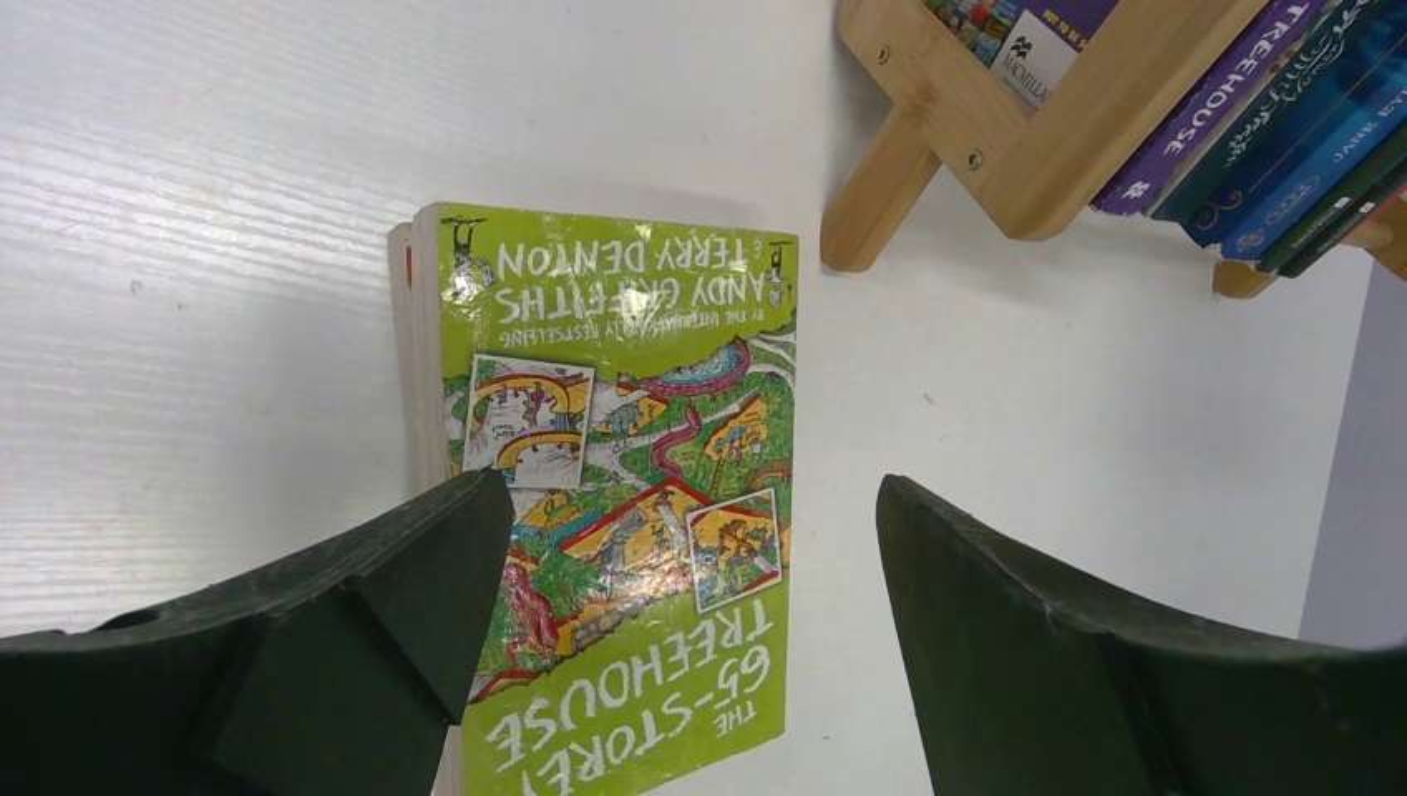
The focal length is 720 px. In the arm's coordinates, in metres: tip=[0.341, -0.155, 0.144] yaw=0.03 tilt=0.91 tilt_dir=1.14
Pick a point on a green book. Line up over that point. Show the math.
Green book: at (598, 355)
Going straight down, the gripper lands at: (566, 435)
Error right in the picture ≈ 0.011 m
Error up in the picture ≈ 0.025 m
Picture right, in the arm's axes = (cos(yaw), sin(yaw)) = (cos(0.03), sin(0.03)) = (1.000, 0.030)
Picture up, in the arm's axes = (-sin(yaw), cos(yaw)) = (-0.030, 1.000)
Move = error right · picture right + error up · picture up = 0.011 · (1.000, 0.030) + 0.025 · (-0.030, 1.000) = (0.010, 0.025) m
Goal = tip + move = (0.341, -0.155) + (0.010, 0.025) = (0.351, -0.130) m
Distance to move = √(0.010² + 0.025²) = 0.027 m
Lined up before moving (within 0.02 m)? 0.027 ≥ 0.02, so no
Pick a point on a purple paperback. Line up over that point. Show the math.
Purple paperback: at (1160, 165)
Going straight down, the gripper lands at: (566, 435)
Error right in the picture ≈ 0.171 m
Error up in the picture ≈ 0.085 m
Picture right, in the arm's axes = (cos(yaw), sin(yaw)) = (cos(0.03), sin(0.03)) = (1.000, 0.030)
Picture up, in the arm's axes = (-sin(yaw), cos(yaw)) = (-0.030, 1.000)
Move = error right · picture right + error up · picture up = 0.171 · (1.000, 0.030) + 0.085 · (-0.030, 1.000) = (0.168, 0.090) m
Goal = tip + move = (0.341, -0.155) + (0.168, 0.090) = (0.509, -0.065) m
Distance to move = √(0.168² + 0.090²) = 0.191 m
Lined up before moving (within 0.02 m)? 0.191 ≥ 0.02, so no
